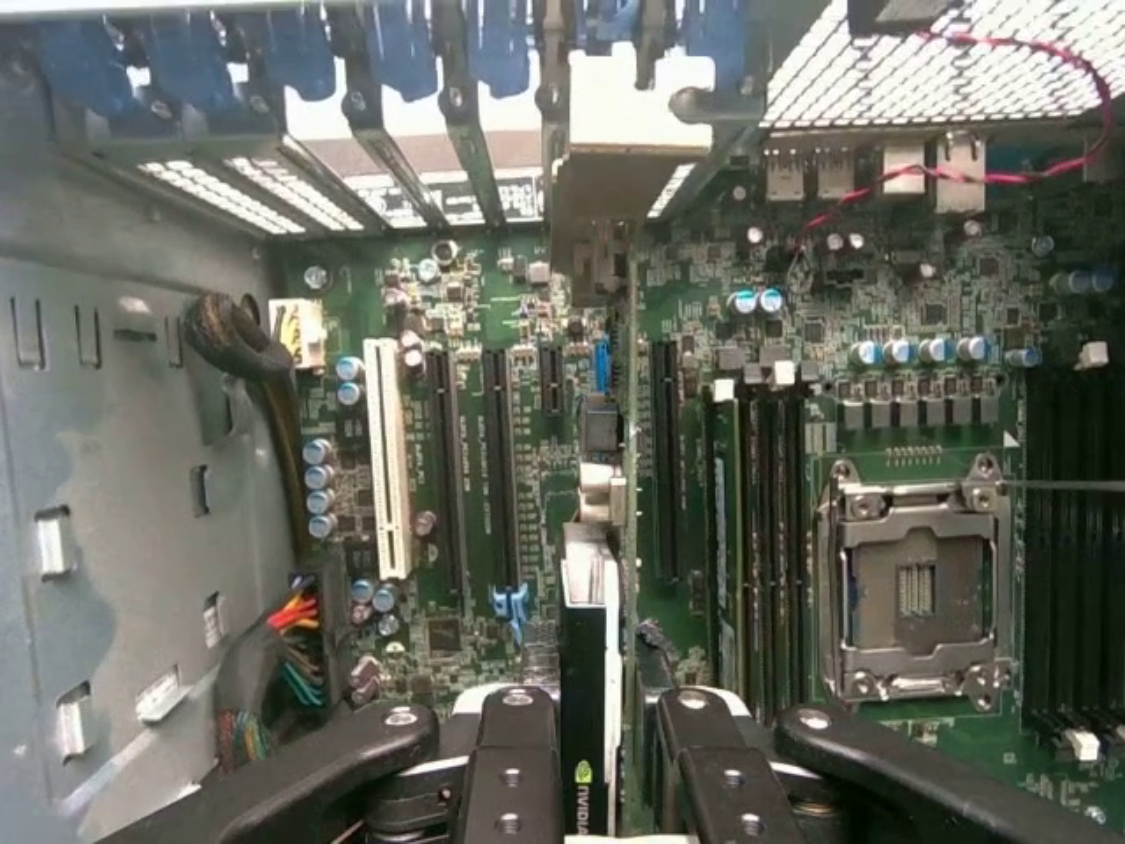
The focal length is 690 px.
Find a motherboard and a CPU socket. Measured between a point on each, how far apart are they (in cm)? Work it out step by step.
Motherboard: at (849, 378), depth ≈ 26.0 cm
CPU socket: at (916, 554), depth ≈ 26.3 cm
Gap in the image plane ≈ 7.2 cm
Depth gap = 26.3 − 26.0 = 0.3 cm
Total distance = √(gap in the image plane² + depth gap²) = √(7.2² + 0.3²) = 7.2 cm
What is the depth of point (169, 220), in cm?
18.8
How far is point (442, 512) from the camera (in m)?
0.259
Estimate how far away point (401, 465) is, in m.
0.251
